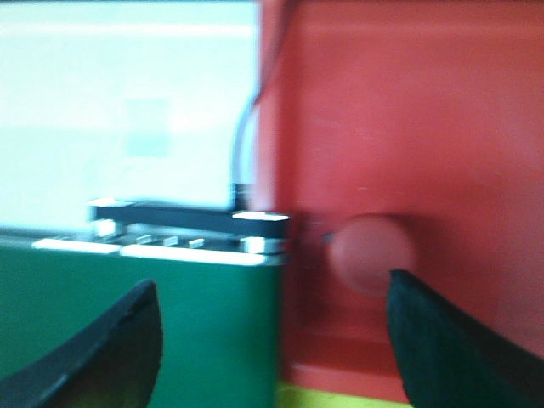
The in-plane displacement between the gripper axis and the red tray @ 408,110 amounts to 3.2 inches right and 1.1 inches up.
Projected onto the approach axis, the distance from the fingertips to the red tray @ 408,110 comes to 6.3 inches.
